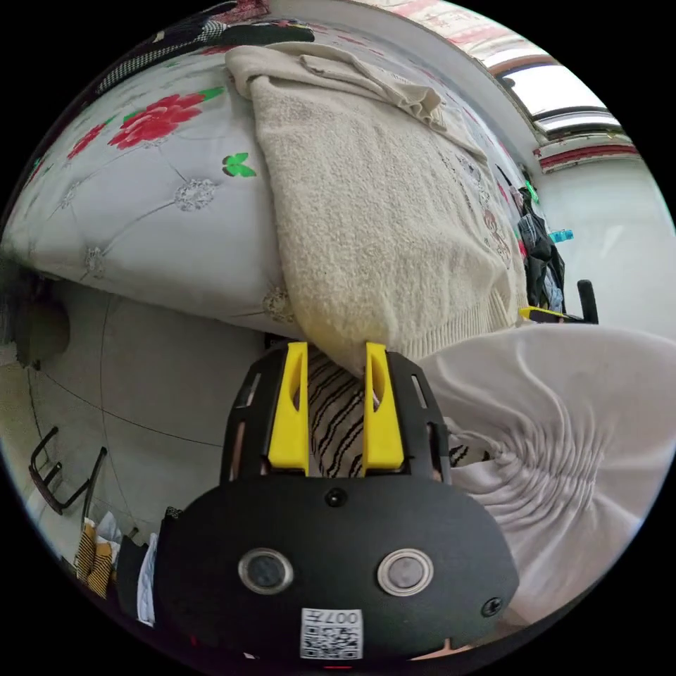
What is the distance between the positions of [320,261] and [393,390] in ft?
0.358

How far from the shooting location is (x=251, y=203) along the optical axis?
0.126 m

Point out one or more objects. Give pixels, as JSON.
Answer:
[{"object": "grey floor", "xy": [105, 394]}]

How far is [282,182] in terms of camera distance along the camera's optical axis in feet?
0.441

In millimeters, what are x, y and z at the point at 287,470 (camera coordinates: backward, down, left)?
(-60, 45, 19)

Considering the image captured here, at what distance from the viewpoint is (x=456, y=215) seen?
0.223 metres

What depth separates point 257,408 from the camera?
0.077 m

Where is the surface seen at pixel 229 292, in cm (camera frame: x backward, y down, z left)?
(-13.7, -3.9, 8.6)

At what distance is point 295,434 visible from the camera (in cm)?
6.9

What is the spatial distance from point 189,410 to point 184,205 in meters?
0.856

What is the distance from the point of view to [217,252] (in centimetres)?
12.2

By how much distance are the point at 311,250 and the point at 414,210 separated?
0.134m

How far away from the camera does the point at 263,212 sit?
131 mm

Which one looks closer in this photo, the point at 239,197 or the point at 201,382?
the point at 239,197

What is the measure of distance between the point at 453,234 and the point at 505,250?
23.5cm

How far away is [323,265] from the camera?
0.146 meters

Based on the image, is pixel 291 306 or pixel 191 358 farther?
pixel 191 358

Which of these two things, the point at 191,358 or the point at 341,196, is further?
the point at 191,358
